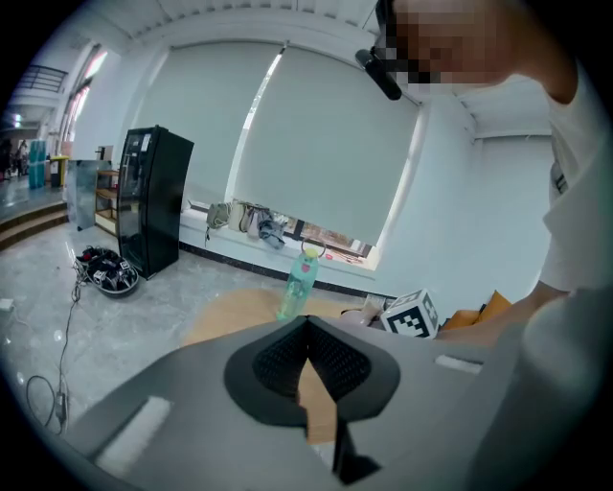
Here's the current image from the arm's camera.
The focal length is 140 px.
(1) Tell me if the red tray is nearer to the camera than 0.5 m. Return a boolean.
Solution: Red tray not found.
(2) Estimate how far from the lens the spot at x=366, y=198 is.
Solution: Approx. 1.47 m.
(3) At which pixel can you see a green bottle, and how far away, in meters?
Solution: x=299, y=283, 0.39 m
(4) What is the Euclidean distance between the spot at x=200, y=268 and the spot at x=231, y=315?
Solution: Approx. 1.09 m.
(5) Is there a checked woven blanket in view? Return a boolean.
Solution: False
